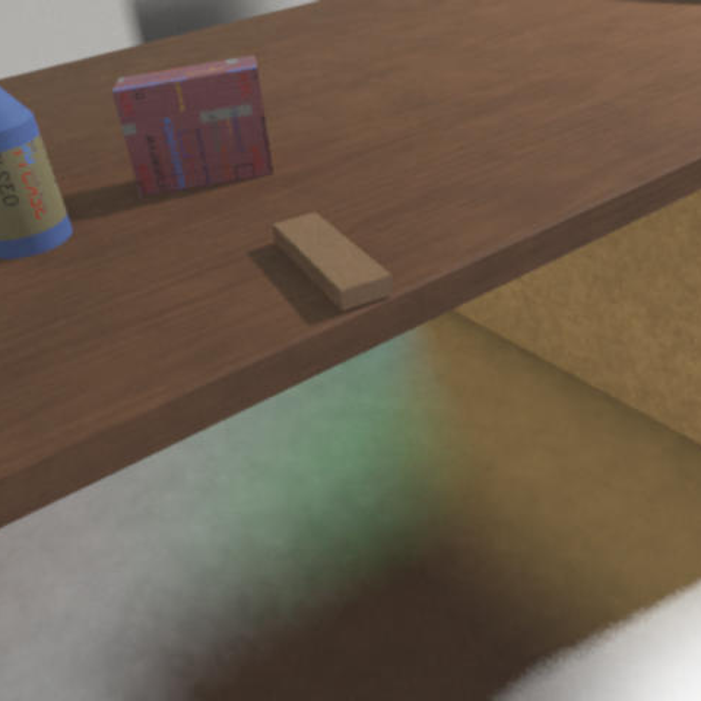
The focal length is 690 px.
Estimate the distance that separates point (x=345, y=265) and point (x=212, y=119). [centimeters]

22.6 cm

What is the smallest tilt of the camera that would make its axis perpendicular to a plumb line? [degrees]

35 deg

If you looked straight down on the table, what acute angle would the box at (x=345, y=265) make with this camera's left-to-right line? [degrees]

64 deg

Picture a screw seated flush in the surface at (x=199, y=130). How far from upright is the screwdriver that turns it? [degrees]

90 deg

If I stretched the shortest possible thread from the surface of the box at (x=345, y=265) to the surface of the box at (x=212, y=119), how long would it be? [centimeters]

12.7 cm

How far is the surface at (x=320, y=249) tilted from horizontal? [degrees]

0 deg

